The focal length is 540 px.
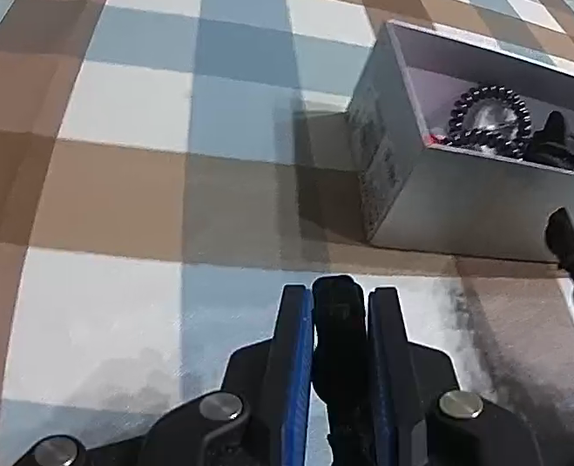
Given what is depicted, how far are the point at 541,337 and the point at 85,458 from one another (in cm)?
22.0

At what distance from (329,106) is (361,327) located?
0.663 feet

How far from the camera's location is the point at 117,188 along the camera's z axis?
0.226 meters

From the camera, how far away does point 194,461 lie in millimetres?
72

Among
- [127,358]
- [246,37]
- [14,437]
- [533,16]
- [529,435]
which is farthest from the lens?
[533,16]

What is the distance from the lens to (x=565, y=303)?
0.249m

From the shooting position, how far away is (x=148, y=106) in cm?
26.2

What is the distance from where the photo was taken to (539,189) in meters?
0.215

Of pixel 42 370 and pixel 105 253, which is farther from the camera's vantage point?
pixel 105 253

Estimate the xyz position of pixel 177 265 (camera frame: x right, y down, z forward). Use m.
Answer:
(-0.044, 0.013, 0.211)

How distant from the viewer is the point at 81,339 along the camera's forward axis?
0.181 m

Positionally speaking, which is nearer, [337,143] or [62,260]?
[62,260]

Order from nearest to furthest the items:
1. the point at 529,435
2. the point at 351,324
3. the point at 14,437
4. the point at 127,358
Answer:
the point at 529,435 < the point at 351,324 < the point at 14,437 < the point at 127,358

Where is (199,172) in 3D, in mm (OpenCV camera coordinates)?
(-40, -27, 244)

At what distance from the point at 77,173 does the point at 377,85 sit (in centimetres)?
14.7

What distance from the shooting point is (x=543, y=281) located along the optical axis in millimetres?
255

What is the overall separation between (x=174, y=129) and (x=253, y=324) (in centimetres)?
10.9

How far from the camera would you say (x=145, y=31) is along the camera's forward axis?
0.301 meters

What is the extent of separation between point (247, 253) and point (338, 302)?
105 millimetres

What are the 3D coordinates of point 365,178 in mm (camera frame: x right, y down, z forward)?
(37, -26, 254)

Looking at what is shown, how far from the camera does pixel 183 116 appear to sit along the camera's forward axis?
0.866 ft

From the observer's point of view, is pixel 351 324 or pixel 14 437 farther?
pixel 14 437

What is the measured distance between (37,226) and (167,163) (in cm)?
6.8
